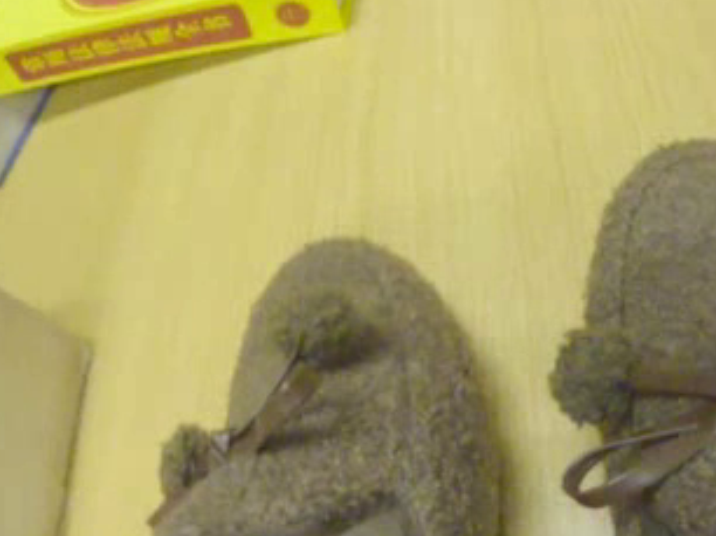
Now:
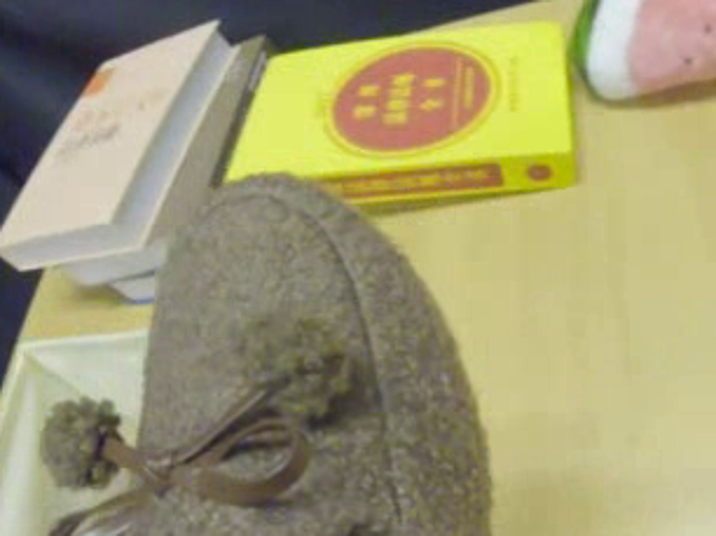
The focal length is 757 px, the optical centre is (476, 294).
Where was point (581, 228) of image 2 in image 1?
[334, 79]
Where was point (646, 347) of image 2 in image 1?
[383, 225]
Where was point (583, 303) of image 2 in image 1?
[310, 170]
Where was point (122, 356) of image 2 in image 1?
out of view
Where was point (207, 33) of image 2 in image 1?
out of view
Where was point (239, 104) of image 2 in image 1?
out of view
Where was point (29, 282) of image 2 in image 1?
out of view
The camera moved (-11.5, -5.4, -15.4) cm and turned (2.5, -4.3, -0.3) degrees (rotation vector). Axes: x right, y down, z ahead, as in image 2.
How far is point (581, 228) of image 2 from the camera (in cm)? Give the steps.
Same point in image 1: (334, 79)
Lens distortion: too large to triangulate
Depth by eye ~ 51.7 cm
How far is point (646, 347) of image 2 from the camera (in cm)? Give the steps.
Same point in image 1: (383, 225)
Lens distortion: too large to triangulate
Depth by eye ~ 44.1 cm
